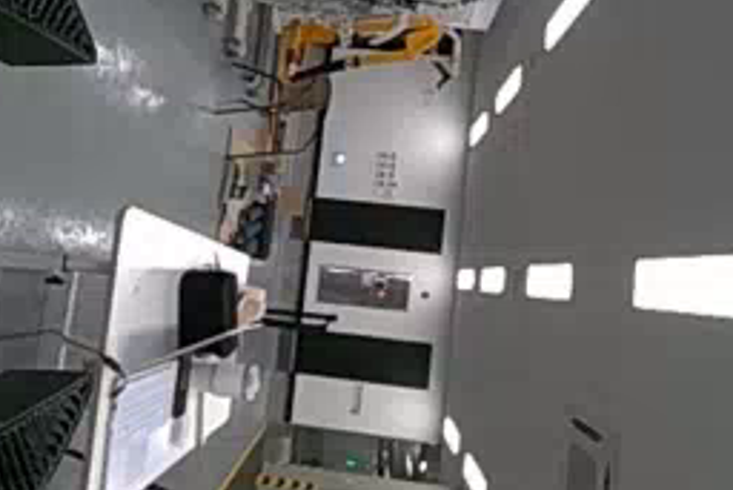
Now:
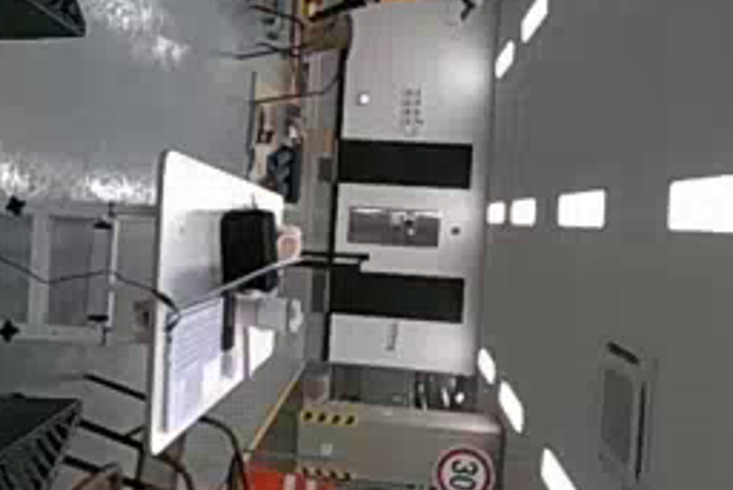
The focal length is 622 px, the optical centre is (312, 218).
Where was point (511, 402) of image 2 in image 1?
[474, 475]
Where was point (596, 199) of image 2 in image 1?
[564, 271]
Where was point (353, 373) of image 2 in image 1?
[315, 437]
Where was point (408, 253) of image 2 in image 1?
[376, 315]
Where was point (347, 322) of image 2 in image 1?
[312, 383]
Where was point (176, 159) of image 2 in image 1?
[135, 216]
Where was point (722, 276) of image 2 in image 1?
[686, 357]
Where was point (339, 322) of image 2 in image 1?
[303, 383]
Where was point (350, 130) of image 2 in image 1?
[324, 189]
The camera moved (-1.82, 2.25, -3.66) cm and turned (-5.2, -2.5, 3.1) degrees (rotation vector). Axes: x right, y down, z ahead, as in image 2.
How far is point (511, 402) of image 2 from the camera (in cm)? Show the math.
Match in image 1: (474, 475)
Lens distortion: small
Without the rotation = (474, 475) rotated by (5.2, 2.5, -3.1) degrees = (510, 404)
Disparity in y = 404 − 402 = 2 px, too small to triangulate
Depth by eye ≈ 712.1 cm
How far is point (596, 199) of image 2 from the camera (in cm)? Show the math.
Match in image 1: (564, 271)
Lens distortion: small
Without the rotation = (564, 271) rotated by (5.2, 2.5, -3.1) degrees = (596, 200)
Disparity in y = 200 − 199 = 1 px, too small to triangulate
Depth by eye ≈ 489.4 cm
